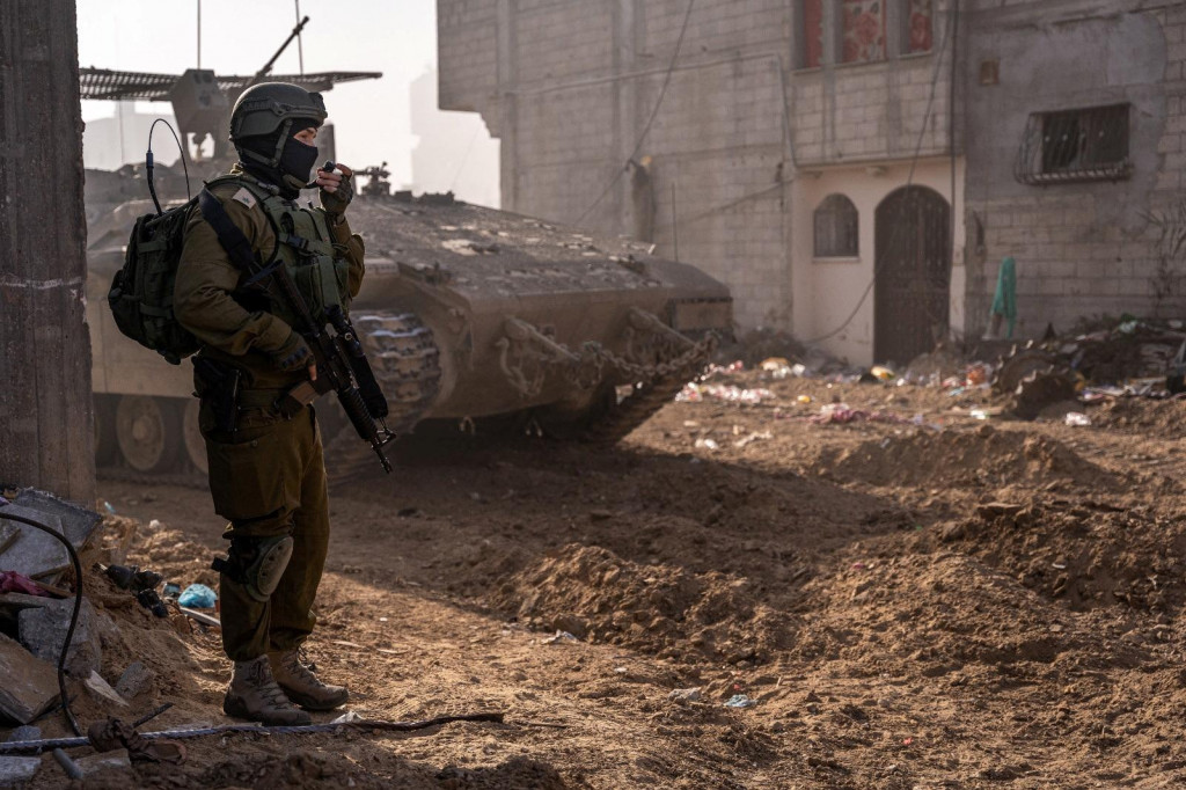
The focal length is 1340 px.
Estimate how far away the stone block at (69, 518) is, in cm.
439.8
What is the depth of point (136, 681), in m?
3.850
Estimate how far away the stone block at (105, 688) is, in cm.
370.5
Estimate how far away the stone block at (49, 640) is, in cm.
374.8
